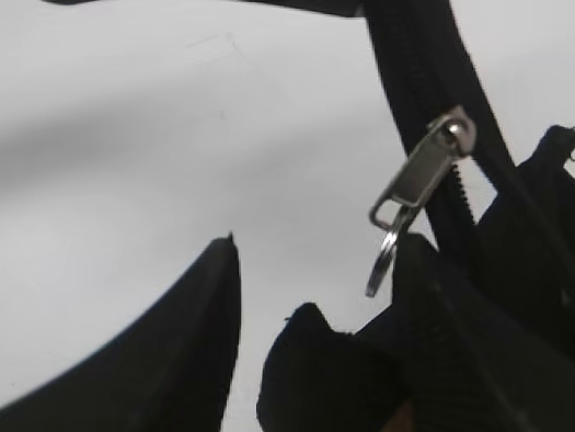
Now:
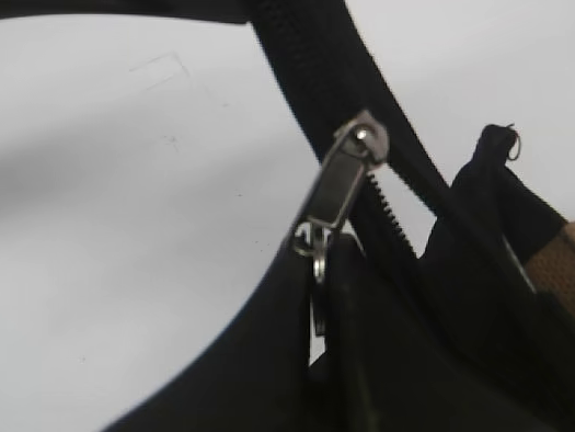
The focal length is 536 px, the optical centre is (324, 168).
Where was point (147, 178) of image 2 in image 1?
[198, 151]
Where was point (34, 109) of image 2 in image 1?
[94, 77]
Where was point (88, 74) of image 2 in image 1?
[146, 47]
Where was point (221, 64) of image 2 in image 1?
[274, 47]
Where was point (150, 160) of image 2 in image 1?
[201, 135]
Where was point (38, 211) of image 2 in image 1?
[95, 174]
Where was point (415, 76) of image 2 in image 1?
hidden
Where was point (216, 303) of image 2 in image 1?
[257, 275]
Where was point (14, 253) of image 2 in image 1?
[71, 213]
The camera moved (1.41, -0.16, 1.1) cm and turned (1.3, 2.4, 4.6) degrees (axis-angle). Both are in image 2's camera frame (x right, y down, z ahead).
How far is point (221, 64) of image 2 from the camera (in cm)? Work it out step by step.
In image 1: (274, 47)
Lens distortion: small
Without the rotation = (274, 47) rotated by (-1.3, -2.4, -4.6) degrees = (242, 64)
Parallax in x = 242 - 221 = 21 px
Pixels from centre = 242 - 324 = -82 px
Depth = (focal length · move right - pixels from centre · move ahead) / parallax = (536 · 1.41 - (-82) · 1.1) / 21 = (755.76 - (-90.2)) / 21 = 845.96 / 21 = 40.3 cm
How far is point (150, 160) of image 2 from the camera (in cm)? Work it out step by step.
In image 1: (201, 135)
Lens distortion: small
Without the rotation = (201, 135) rotated by (-1.3, -2.4, -4.6) degrees = (175, 158)
Parallax in x = 175 - 150 = 25 px
Pixels from centre = 175 - 324 = -149 px
Depth = (focal length · move right - pixels from centre · move ahead) / parallax = (536 · 1.41 - (-149) · 1.1) / 25 = (755.76 - (-163.9)) / 25 = 919.66 / 25 = 36.8 cm
